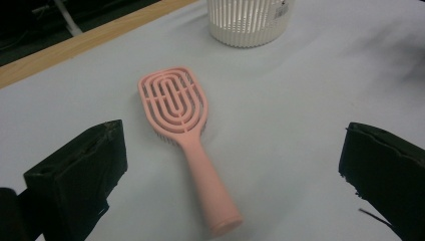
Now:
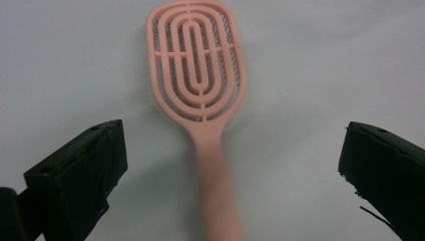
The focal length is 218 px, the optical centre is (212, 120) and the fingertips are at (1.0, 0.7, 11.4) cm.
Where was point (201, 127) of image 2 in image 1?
[184, 135]
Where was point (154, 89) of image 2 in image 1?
[149, 118]
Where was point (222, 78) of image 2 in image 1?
[191, 105]
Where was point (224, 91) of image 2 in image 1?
[194, 111]
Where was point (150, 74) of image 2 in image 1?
[145, 111]
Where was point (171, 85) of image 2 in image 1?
[160, 114]
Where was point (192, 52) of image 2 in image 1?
[170, 94]
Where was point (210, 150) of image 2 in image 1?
[193, 147]
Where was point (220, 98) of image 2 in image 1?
[192, 116]
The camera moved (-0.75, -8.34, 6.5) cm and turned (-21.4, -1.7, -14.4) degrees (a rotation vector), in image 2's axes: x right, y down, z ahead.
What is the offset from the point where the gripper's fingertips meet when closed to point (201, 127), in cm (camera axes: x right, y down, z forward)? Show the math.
Same point in image 1: (184, 135)
Lens distortion: small
Corrected for the turn = (184, 135) rotated by (21.4, 1.7, 14.4) degrees = (197, 45)
Parallax in y = 45 - 127 = -82 px
Pixels from centre = 45 - 120 = -75 px
Depth = (focal length * move down - pixels from centre * move ahead) / parallax = (218 * (-8.34) - (-75) * 6.5) / (-82) = (-1818.12 - (-487.5)) / (-82) = -1330.62 / (-82) = 16.2 cm
Right of the camera = (x - centre x) * depth / focal length = (201 - 212) * 16.2 / 218 = -0.8 cm
Down from the camera = (y - centre y) * depth / focal length = (127 - 120) * 16.2 / 218 = 0.5 cm
From the fingertips = (right, down, depth) - fingertips = (-0.8, 0.5, 16.2) - (1.0, 0.7, 11.4) = (-1.8, -0.2, 4.8) cm
Would the fingertips close on that exact spot? no
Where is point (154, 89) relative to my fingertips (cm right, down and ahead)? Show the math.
Same point in image 1: (149, 118)
Lens distortion: small
Corrected for the turn = (149, 118) rotated by (21.4, 1.7, 14.4) degrees = (164, 17)
Parallax in y = 17 - 89 = -72 px
Pixels from centre = 17 - 120 = -103 px
Depth = (focal length * move down - pixels from centre * move ahead) / parallax = (218 * (-8.34) - (-103) * 6.5) / (-72) = (-1818.12 - (-669.5)) / (-72) = -1148.62 / (-72) = 16.0 cm
Right of the camera = (x - centre x) * depth / focal length = (154 - 212) * 16.0 / 218 = -4.3 cm
Down from the camera = (y - centre y) * depth / focal length = (89 - 120) * 16.0 / 218 = -2.3 cm
From the fingertips = (right, down, depth) - fingertips = (-4.3, -2.3, 16.0) - (1.0, 0.7, 11.4) = (-5.3, -3.0, 4.6) cm
Would the fingertips close on that exact spot? no
